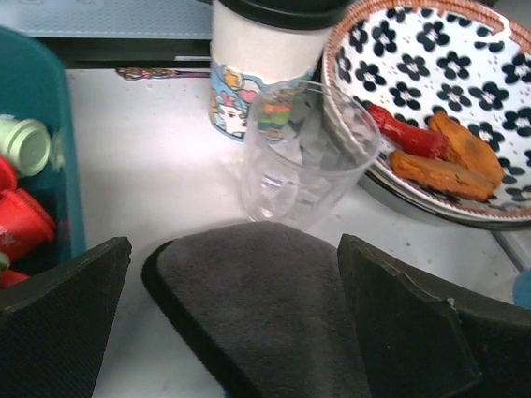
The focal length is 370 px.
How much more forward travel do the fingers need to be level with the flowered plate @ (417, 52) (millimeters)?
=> Close to 218 mm.
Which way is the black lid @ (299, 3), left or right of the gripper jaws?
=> Looks like right.
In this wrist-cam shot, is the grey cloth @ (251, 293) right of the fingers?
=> yes
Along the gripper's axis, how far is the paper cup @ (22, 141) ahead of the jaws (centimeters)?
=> 8.5 cm forward.
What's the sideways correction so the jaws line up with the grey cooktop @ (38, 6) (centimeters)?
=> 14.1 cm to the left, roughly.
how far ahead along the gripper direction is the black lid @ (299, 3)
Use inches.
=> Something like 5.1 in.
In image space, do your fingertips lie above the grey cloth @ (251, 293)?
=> Yes.
